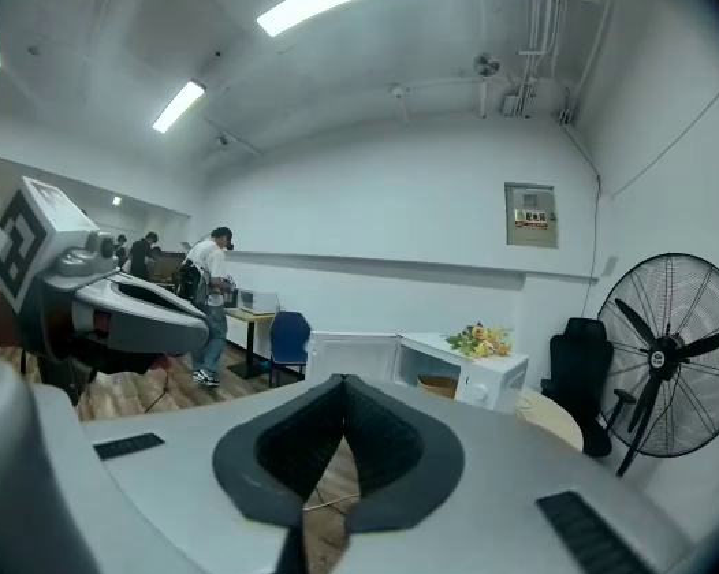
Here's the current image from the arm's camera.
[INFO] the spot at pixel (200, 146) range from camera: 97 inches
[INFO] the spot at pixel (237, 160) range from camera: 115 inches
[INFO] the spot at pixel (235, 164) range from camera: 116 inches
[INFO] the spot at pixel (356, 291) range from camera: 83 inches
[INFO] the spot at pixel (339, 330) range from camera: 85 inches
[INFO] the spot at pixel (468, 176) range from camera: 64 inches
